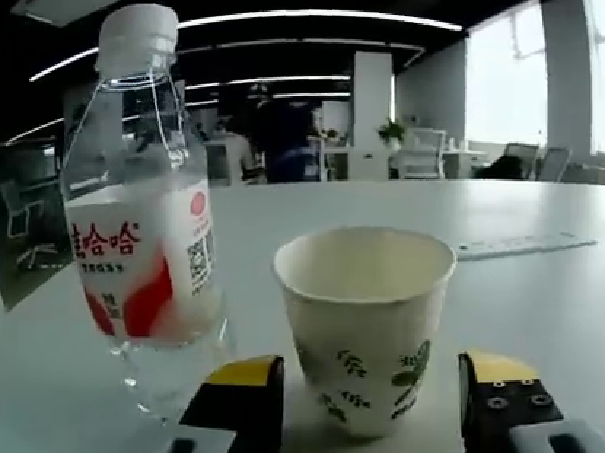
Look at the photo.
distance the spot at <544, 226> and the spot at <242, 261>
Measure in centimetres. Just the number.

44.2

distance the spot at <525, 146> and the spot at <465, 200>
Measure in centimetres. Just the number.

221.7

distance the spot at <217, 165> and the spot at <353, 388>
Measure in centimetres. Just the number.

233.1

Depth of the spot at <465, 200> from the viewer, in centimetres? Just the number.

57.0

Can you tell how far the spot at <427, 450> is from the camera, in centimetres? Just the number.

9.9

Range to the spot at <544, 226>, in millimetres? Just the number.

372

